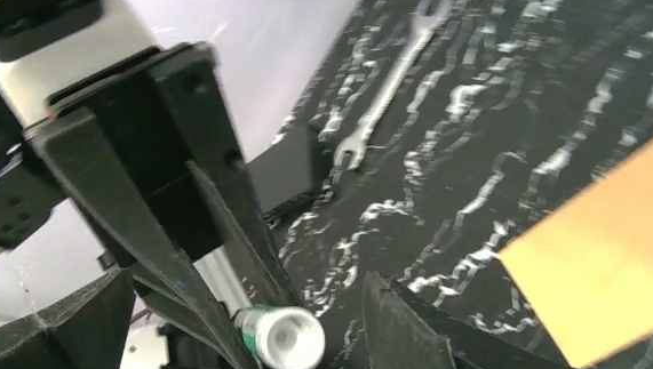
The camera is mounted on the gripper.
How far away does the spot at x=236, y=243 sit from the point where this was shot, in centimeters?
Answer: It's 19.9 centimeters away.
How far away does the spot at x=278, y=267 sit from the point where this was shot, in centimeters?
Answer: It's 19.3 centimeters away.
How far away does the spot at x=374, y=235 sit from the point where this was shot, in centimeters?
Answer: It's 54.8 centimeters away.
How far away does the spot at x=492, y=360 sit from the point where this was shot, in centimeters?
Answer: It's 7.9 centimeters away.
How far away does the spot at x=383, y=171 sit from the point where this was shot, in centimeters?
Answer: It's 57.0 centimeters away.
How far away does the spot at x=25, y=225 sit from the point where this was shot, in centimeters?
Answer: It's 27.3 centimeters away.
